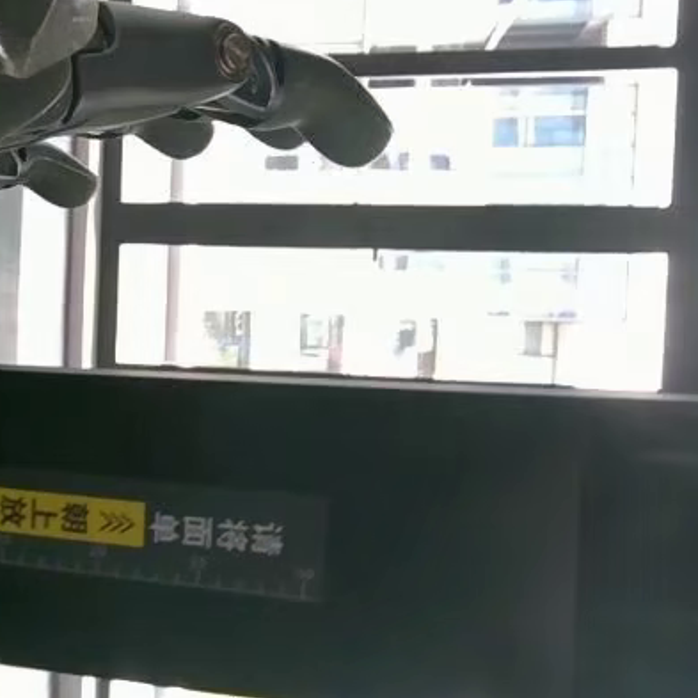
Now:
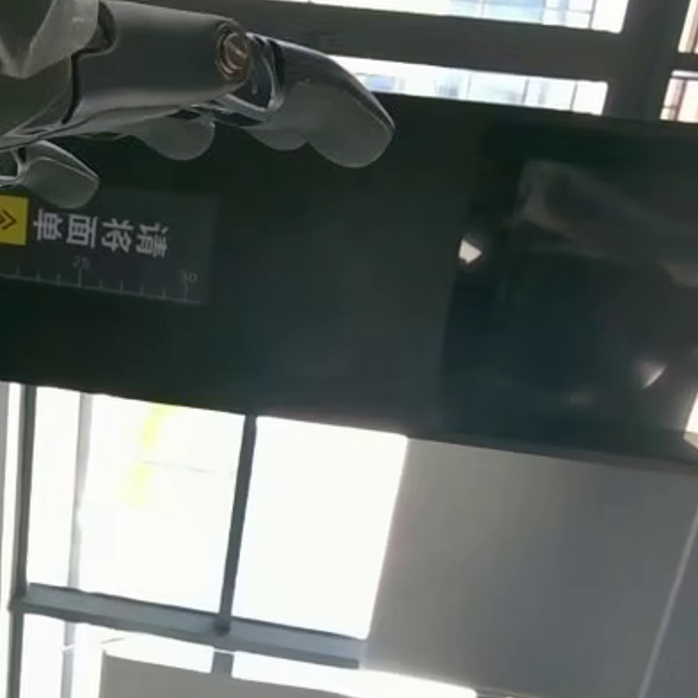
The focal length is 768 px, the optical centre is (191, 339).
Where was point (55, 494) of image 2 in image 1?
out of view
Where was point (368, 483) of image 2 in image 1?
hidden
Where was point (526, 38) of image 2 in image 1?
[571, 218]
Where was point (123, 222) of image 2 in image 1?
[238, 523]
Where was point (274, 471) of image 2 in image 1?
hidden
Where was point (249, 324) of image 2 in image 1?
[369, 619]
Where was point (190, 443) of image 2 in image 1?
hidden
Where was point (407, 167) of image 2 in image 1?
[514, 460]
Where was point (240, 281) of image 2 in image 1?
[357, 577]
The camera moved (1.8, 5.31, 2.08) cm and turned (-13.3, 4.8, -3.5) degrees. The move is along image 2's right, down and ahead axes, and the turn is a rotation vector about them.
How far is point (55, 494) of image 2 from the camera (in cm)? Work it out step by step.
Match in image 1: out of view, so can't triangulate
Depth by eye ≈ 295.9 cm
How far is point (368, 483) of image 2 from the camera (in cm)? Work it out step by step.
Match in image 1: hidden, so can't triangulate
Depth by eye ≈ 270.5 cm
